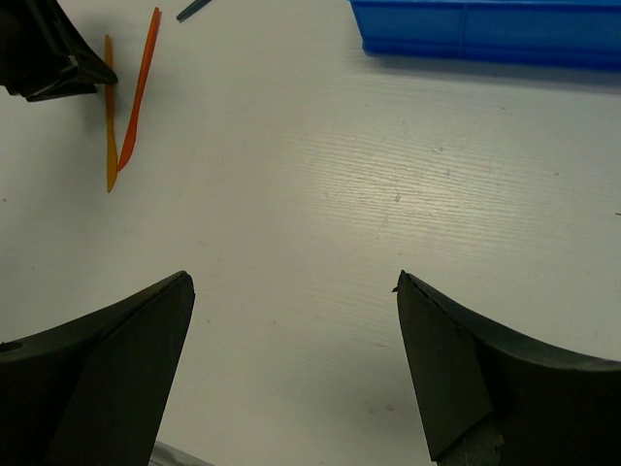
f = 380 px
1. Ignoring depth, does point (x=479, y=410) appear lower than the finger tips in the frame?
yes
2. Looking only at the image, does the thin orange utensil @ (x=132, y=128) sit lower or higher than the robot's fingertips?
higher
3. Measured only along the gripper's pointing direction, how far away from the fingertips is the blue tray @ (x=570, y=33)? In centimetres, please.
20.0
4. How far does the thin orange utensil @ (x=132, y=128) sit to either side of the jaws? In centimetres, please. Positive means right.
-19.9
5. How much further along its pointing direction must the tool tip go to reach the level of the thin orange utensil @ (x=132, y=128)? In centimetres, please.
28.6
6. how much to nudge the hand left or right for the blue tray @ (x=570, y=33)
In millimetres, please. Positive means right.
188
